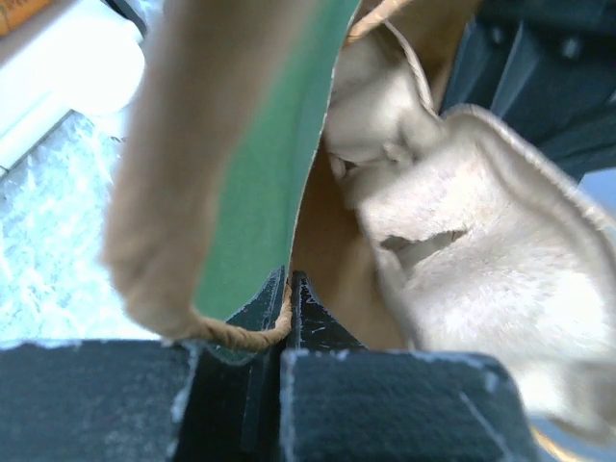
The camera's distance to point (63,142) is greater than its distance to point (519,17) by 31.5 centimeters.
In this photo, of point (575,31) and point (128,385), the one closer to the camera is point (128,385).
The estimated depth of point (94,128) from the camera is 45.4 centimeters.
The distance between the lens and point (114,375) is 3.2 centimeters.
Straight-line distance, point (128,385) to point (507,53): 16.8 centimeters.
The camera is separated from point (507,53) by 14.4 centimeters.
